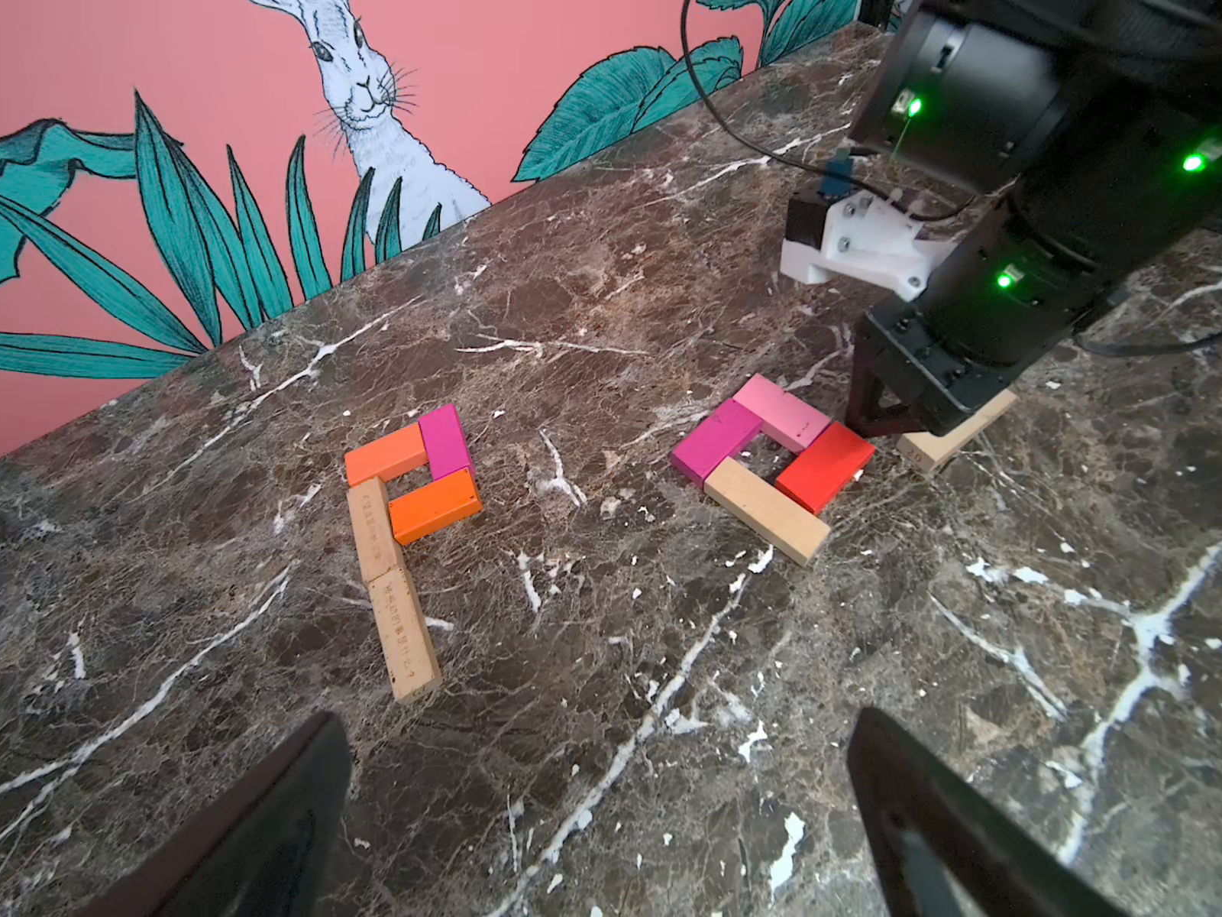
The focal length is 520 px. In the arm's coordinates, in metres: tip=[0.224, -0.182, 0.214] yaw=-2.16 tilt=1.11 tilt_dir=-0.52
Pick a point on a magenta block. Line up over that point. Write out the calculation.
Magenta block: pixel (444, 441)
Where the gripper would land: (650, 807)
Offset right in the image ≈ -0.138 m
Offset up in the image ≈ 0.214 m
Image right, in the arm's axes = (cos(yaw), sin(yaw)) = (cos(-2.16), sin(-2.16)) = (-0.556, -0.831)
Image up, in the arm's axes = (-sin(yaw), cos(yaw)) = (0.831, -0.556)
Move = offset right * image right + offset up * image up = -0.138 * (-0.556, -0.831) + 0.214 * (0.831, -0.556) = (0.255, -0.004) m
New position = tip + move = (0.224, -0.182) + (0.255, -0.004) = (0.479, -0.186) m
Distance to move = sqrt(0.255^2 + (-0.004)^2) = 0.255 m
Lined up before moving (within 0.02 m)? 0.255 >= 0.02, so no
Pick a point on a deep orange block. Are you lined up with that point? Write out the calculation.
Deep orange block: pixel (437, 508)
Where the gripper would land: (650, 807)
Offset right in the image ≈ -0.135 m
Offset up in the image ≈ 0.161 m
Image right, in the arm's axes = (cos(yaw), sin(yaw)) = (cos(-2.16), sin(-2.16)) = (-0.556, -0.831)
Image up, in the arm's axes = (-sin(yaw), cos(yaw)) = (0.831, -0.556)
Move = offset right * image right + offset up * image up = -0.135 * (-0.556, -0.831) + 0.161 * (0.831, -0.556) = (0.209, 0.023) m
New position = tip + move = (0.224, -0.182) + (0.209, 0.023) = (0.433, -0.159) m
Distance to move = sqrt(0.209^2 + 0.023^2) = 0.210 m
Lined up (within 0.02 m)? 0.210 >= 0.02, so no
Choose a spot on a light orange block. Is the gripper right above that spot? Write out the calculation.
Light orange block: pixel (387, 461)
Where the gripper would land: (650, 807)
Offset right in the image ≈ -0.181 m
Offset up in the image ≈ 0.202 m
Image right, in the arm's axes = (cos(yaw), sin(yaw)) = (cos(-2.16), sin(-2.16)) = (-0.556, -0.831)
Image up, in the arm's axes = (-sin(yaw), cos(yaw)) = (0.831, -0.556)
Move = offset right * image right + offset up * image up = -0.181 * (-0.556, -0.831) + 0.202 * (0.831, -0.556) = (0.268, 0.038) m
New position = tip + move = (0.224, -0.182) + (0.268, 0.038) = (0.492, -0.144) m
Distance to move = sqrt(0.268^2 + 0.038^2) = 0.271 m
Lined up (within 0.02 m)? 0.271 >= 0.02, so no
